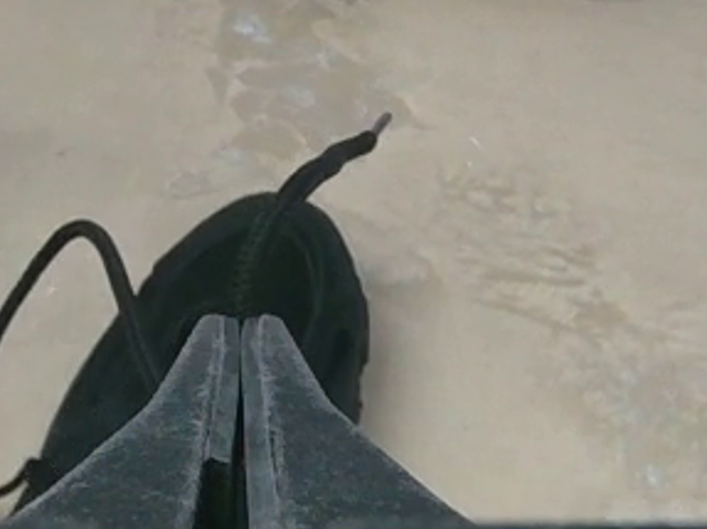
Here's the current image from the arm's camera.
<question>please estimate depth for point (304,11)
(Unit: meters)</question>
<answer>approx. 0.512 m</answer>
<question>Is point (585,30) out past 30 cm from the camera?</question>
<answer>yes</answer>
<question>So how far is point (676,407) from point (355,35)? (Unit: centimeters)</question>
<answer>approx. 21.9 cm</answer>
